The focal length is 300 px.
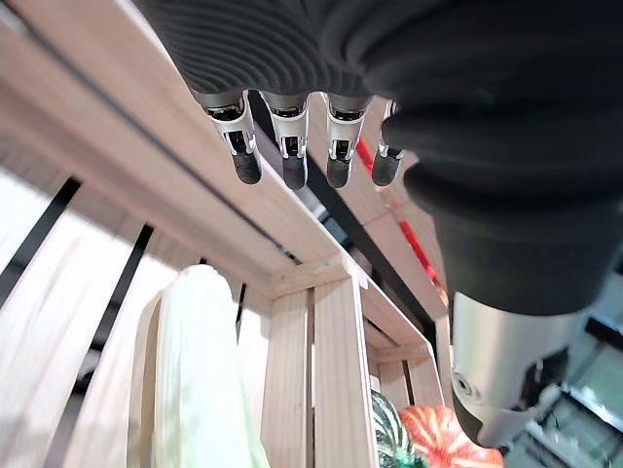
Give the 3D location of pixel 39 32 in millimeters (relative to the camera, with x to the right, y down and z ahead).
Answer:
(-208, -164, 223)

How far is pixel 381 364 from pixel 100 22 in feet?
2.572

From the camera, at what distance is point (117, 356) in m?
0.294

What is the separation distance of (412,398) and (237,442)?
54.5cm

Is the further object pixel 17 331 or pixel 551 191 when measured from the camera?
pixel 17 331

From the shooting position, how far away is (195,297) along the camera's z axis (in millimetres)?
307

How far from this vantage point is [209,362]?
0.921 ft

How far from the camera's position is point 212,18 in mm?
63

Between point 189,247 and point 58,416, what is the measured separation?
0.706 ft

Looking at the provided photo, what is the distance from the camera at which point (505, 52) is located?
47mm

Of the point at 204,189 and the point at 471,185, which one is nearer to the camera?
the point at 471,185

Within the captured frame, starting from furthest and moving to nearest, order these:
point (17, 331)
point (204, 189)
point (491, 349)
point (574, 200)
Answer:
point (204, 189) > point (17, 331) > point (491, 349) > point (574, 200)

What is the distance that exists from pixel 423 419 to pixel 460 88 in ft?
2.100

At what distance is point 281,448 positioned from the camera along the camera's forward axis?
36.4 cm

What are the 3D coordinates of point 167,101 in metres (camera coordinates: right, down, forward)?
(-0.134, -0.134, 0.272)

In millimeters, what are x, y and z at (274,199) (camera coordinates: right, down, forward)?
(-54, -64, 366)

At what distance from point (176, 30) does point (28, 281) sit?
285 millimetres

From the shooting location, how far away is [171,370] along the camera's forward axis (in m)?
0.269

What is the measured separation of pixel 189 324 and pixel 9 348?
12.7 cm

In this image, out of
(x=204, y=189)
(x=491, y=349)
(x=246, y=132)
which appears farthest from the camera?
(x=204, y=189)

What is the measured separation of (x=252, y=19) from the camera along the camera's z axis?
62 mm

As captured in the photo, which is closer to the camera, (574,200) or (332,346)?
(574,200)

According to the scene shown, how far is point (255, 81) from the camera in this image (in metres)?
0.083
